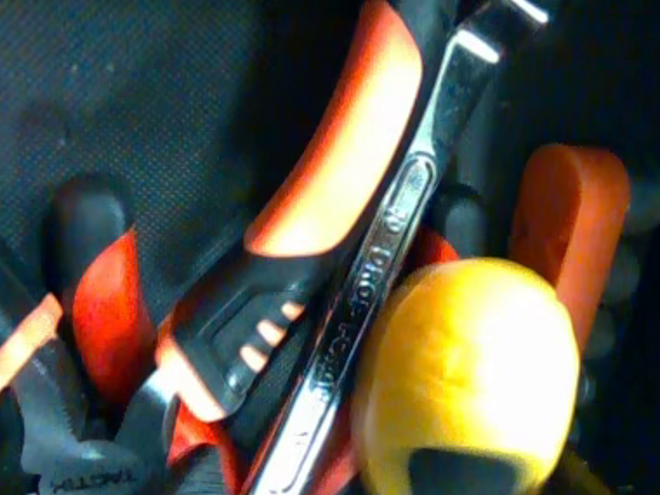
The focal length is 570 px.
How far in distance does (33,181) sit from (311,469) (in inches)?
2.78

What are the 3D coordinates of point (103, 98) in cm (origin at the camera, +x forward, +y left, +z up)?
(9.1, 3.4, 2.3)

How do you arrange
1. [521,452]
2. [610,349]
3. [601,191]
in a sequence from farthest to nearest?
[610,349] > [601,191] > [521,452]

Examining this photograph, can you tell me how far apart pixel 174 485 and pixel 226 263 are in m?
0.031

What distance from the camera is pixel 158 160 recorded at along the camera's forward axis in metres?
0.096

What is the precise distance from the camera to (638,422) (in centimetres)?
11.7

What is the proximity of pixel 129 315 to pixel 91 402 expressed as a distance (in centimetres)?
1.6

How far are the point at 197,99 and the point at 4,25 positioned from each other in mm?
27

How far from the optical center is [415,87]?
0.080 meters

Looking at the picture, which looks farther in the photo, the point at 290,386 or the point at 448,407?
the point at 290,386

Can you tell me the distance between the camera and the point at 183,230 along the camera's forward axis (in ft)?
0.331

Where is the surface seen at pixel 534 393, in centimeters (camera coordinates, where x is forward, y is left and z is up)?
(7.1, -2.7, -1.9)

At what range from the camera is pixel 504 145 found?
10.4cm

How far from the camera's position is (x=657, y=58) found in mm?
101

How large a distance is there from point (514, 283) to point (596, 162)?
3.7 centimetres

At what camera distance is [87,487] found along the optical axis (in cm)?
9.4

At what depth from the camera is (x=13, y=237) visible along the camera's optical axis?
0.096 metres

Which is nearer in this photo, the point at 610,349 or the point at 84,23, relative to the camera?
the point at 84,23

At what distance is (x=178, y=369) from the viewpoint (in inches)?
3.43

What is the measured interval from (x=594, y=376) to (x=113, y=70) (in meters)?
0.115

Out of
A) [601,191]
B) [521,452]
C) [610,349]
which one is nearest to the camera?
[521,452]

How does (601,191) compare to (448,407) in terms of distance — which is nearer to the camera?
(448,407)

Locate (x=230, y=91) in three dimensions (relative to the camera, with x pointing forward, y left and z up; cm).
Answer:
(9.3, 1.6, 2.5)
